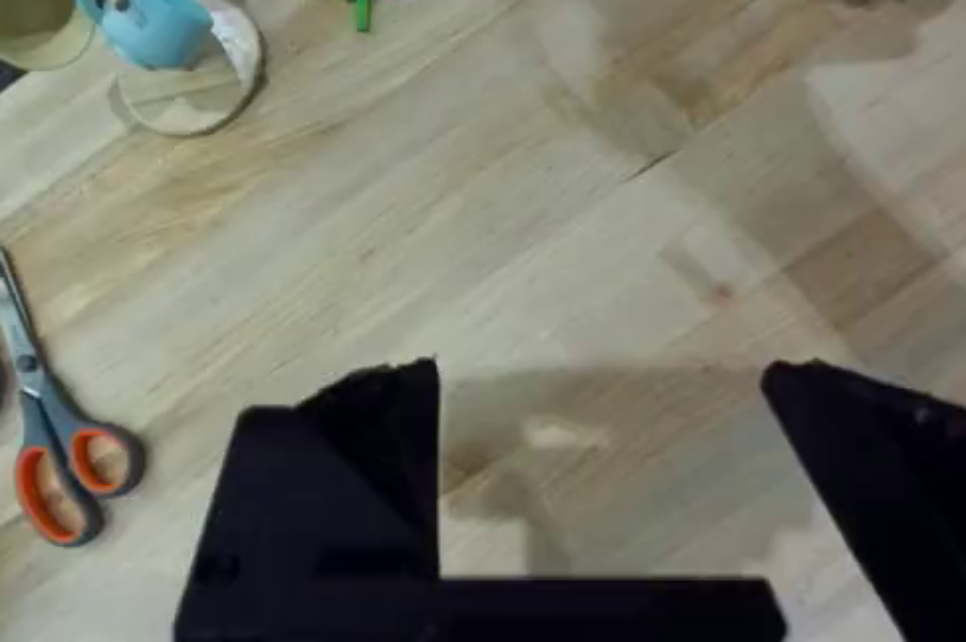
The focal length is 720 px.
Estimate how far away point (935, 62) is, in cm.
40.3
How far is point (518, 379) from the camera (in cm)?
41.2
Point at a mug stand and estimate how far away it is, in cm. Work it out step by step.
Location: (181, 102)
Edge pixels: (143, 124), (253, 24)
Size in the image = sqrt((253 - 143)**2 + (124 - 24)**2) = 149 px
Real size ~ 9.9 cm
Depth = focal length * real size / size in the image = 720 * 9.9 / 149 = 47.8 cm
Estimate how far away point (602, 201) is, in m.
0.423
